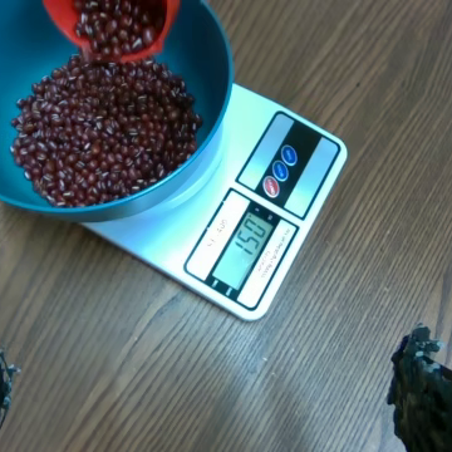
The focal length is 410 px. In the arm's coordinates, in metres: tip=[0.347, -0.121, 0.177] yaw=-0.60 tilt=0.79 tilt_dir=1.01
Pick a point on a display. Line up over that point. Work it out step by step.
Display: pixel (250, 236)
Spot straight below the gripper: (212, 370)
Gap right in the picture ≈ 0.026 m
Gap up in the picture ≈ 0.087 m
Picture right, in the arm's axes = (cos(yaw), sin(yaw)) = (cos(-0.60), sin(-0.60)) = (0.825, -0.565)
Picture up, in the arm's axes = (-sin(yaw), cos(yaw)) = (0.565, 0.825)
Move = gap right × picture right + gap up × picture up = 0.026 × (0.825, -0.565) + 0.087 × (0.565, 0.825) = (0.071, 0.057) m
Target = tip + move = (0.347, -0.121) + (0.071, 0.057) = (0.418, -0.064) m
Length of the move = √(0.071² + 0.057²) = 0.091 m
Lined up before the move (within 0.02 m)? 0.091 ≥ 0.02, so no
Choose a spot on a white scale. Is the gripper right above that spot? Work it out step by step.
White scale: pixel (220, 236)
Spot straight below the gripper: (212, 370)
Gap right in the picture ≈ 0.005 m
Gap up in the picture ≈ 0.086 m
Picture right, in the arm's axes = (cos(yaw), sin(yaw)) = (cos(-0.60), sin(-0.60)) = (0.825, -0.565)
Picture up, in the arm's axes = (-sin(yaw), cos(yaw)) = (0.565, 0.825)
Move = gap right × picture right + gap up × picture up = 0.005 × (0.825, -0.565) + 0.086 × (0.565, 0.825) = (0.053, 0.068) m
Target = tip + move = (0.347, -0.121) + (0.053, 0.068) = (0.400, -0.053) m
Length of the move = √(0.053² + 0.068²) = 0.086 m
Lined up (within 0.02 m)? 0.086 ≥ 0.02, so no
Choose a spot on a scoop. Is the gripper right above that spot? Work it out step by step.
Scoop: pixel (67, 20)
Spot straight below the gripper: (212, 370)
Gap right in the picture ≈ -0.072 m
Gap up in the picture ≈ 0.165 m
Picture right, in the arm's axes = (cos(yaw), sin(yaw)) = (cos(-0.60), sin(-0.60)) = (0.825, -0.565)
Picture up, in the arm's axes = (-sin(yaw), cos(yaw)) = (0.565, 0.825)
Move = gap right × picture right + gap up × picture up = -0.072 × (0.825, -0.565) + 0.165 × (0.565, 0.825) = (0.034, 0.177) m
Target = tip + move = (0.347, -0.121) + (0.034, 0.177) = (0.381, 0.056) m
Length of the move = √(0.034² + 0.177²) = 0.180 m
Lined up (within 0.02 m)? 0.180 ≥ 0.02, so no
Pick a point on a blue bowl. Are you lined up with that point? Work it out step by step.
Blue bowl: pixel (5, 45)
Spot straight below the gripper: (212, 370)
Gap right in the picture ≈ -0.133 m
Gap up in the picture ≈ 0.196 m
Picture right, in the arm's axes = (cos(yaw), sin(yaw)) = (cos(-0.60), sin(-0.60)) = (0.825, -0.565)
Picture up, in the arm's axes = (-sin(yaw), cos(yaw)) = (0.565, 0.825)
Move = gap right × picture right + gap up × picture up = -0.133 × (0.825, -0.565) + 0.196 × (0.565, 0.825) = (0.001, 0.237) m
Target = tip + move = (0.347, -0.121) + (0.001, 0.237) = (0.348, 0.116) m
Length of the move = √(0.001² + 0.237²) = 0.237 m
Lined up (within 0.02 m)? 0.237 ≥ 0.02, so no
